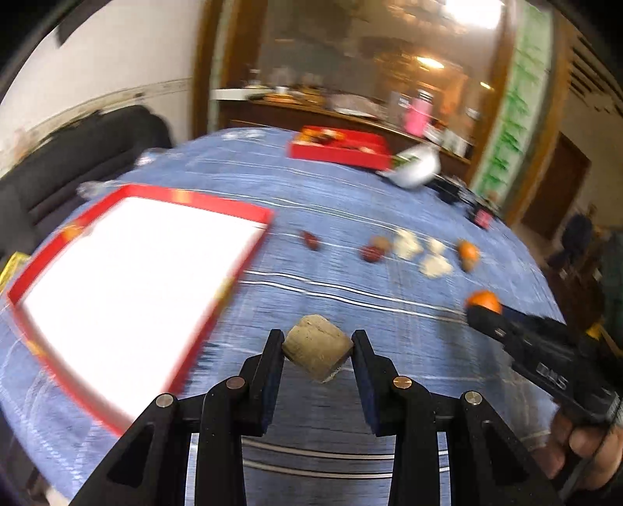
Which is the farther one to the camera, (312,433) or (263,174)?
(263,174)

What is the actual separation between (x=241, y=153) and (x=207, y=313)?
44.8cm

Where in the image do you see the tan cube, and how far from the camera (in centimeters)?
(317,352), 10.4 centimeters

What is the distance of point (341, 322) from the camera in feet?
0.67

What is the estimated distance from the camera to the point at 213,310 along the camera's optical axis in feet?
0.55

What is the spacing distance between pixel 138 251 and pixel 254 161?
0.32 metres

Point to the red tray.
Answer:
(218, 290)

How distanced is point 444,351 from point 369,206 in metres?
0.26

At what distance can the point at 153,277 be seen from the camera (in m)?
0.20

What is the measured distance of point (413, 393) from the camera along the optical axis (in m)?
0.07

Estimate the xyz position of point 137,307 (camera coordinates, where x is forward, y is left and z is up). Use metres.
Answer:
(0.169, 0.155, -0.027)

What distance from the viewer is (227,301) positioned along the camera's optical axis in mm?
197

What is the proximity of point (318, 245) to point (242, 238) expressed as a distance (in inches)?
3.43

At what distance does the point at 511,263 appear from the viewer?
344 millimetres

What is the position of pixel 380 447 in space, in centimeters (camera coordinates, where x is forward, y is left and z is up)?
(13.0, -4.7, -11.9)

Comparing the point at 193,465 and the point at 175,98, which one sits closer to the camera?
the point at 193,465

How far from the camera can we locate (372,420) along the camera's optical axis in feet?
0.22

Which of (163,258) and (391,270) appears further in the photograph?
(391,270)

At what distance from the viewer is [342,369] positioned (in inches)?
6.80
